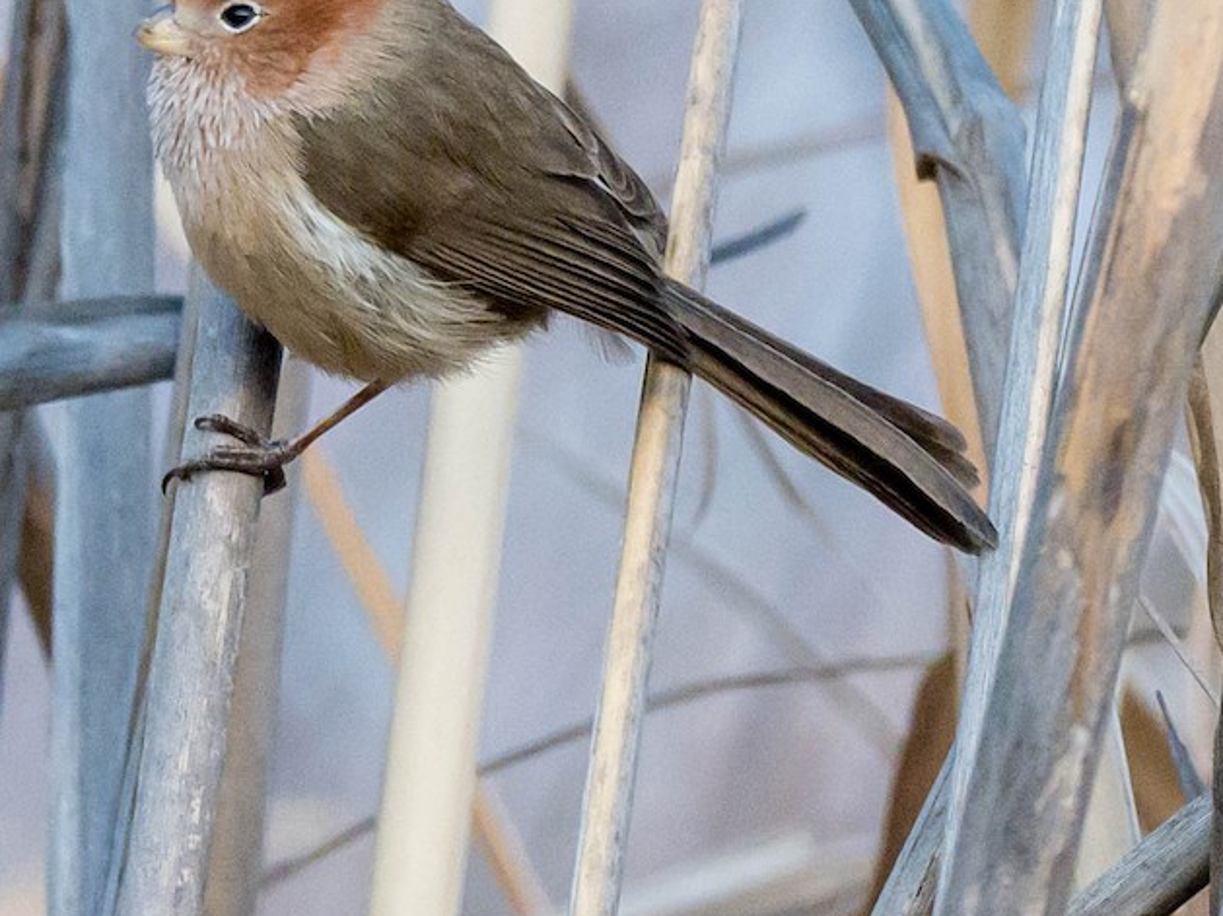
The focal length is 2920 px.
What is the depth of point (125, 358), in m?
0.318
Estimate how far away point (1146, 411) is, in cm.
23.8
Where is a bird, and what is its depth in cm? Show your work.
Location: (454, 211)
Edge pixels: (139, 28), (992, 531)
Size in the image = sqrt((992 - 139)^2 + (531 - 28)^2) = 990 px
True size ≈ 12.0 cm
Depth = focal length * true size / size in the image = 2920 * 12.0 / 990 = 35.4 cm
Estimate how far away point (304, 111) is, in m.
0.360
